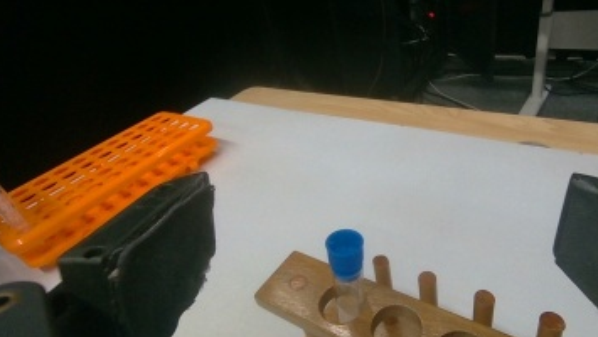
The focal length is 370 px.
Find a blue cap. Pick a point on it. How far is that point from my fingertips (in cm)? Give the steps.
Where the fingertips would meet: pixel (375, 196), depth ~ 11.2 cm
Blue cap: pixel (346, 241), depth ~ 15.6 cm
Forward = object depth - fingertip depth = 15.6 - 11.2 = 4.4 cm
Right of the fingertips ~ -0.9 cm
Down from the fingertips ~ 2.3 cm
Straight-line distance = sqrt(forward**2 + right**2 + down**2) = sqrt(4.4**2 + (-0.9)**2 + 2.3**2) = 5.0 cm
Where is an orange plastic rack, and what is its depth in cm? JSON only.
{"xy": [74, 197], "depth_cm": 38.4}
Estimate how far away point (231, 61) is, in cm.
150.7
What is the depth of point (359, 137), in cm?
46.8
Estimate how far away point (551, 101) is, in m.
1.593
